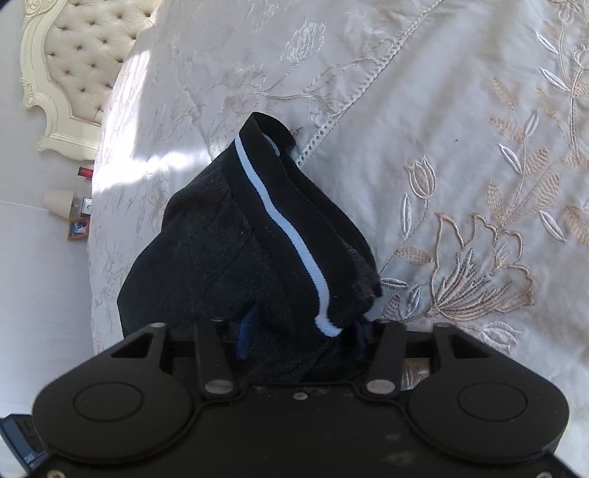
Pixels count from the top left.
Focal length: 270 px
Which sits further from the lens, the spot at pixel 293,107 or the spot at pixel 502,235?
The spot at pixel 293,107
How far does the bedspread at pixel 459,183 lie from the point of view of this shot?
0.119 m
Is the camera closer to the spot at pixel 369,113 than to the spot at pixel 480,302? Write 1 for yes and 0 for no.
0
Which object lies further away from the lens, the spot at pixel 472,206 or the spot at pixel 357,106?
The spot at pixel 357,106
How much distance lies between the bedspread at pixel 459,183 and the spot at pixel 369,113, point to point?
0.076 m
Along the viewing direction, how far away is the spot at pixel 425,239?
0.129 m
